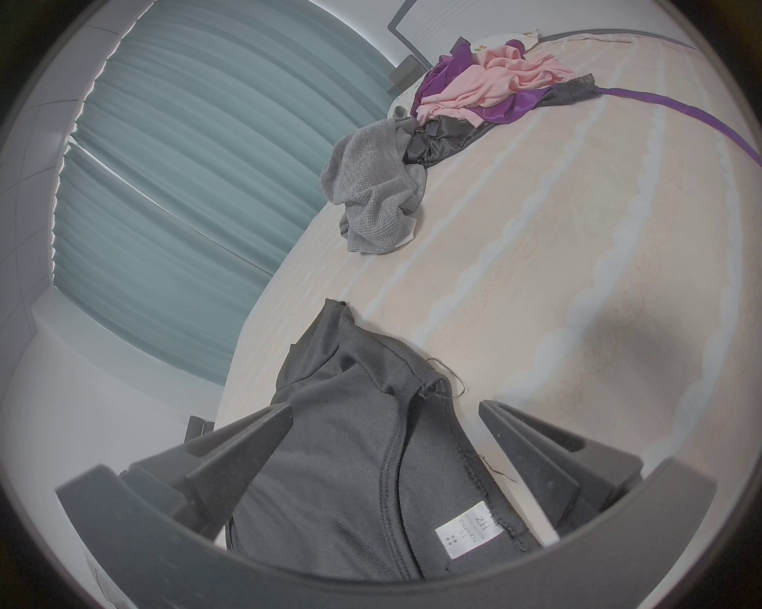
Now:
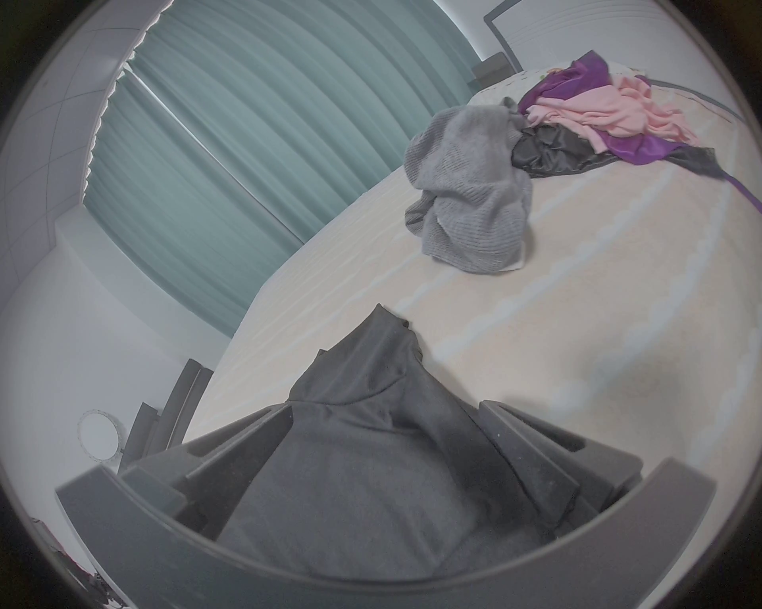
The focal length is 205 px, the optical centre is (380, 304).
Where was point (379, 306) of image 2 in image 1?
[327, 299]
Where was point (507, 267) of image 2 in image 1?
[401, 241]
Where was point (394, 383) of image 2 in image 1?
[338, 344]
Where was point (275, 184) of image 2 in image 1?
[234, 227]
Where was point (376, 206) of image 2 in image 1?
[325, 225]
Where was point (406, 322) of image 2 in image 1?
[344, 303]
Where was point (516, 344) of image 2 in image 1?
[409, 289]
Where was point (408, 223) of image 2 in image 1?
[343, 232]
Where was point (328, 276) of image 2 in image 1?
[295, 294]
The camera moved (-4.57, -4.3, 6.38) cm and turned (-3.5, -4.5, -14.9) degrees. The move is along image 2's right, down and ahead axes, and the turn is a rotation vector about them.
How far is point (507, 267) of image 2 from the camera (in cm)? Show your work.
In image 1: (401, 241)
Lens distortion: too large to triangulate
Depth by eye ~ 15.3 cm
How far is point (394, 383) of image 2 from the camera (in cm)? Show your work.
In image 1: (338, 344)
Lens distortion: small
Corrected for the turn = (338, 344) rotated by (3.5, 4.5, 14.9) degrees = (348, 321)
Parallax in y = 321 - 383 = -62 px
Pixels from centre = 321 - 304 = 17 px
Depth = (focal length * move down - pixels from centre * move ahead) / parallax = (205 * (-4.3) - 17 * 6.38) / (-62) = (-881.5 - 108.46) / (-62) = -989.96 / (-62) = 16.0 cm
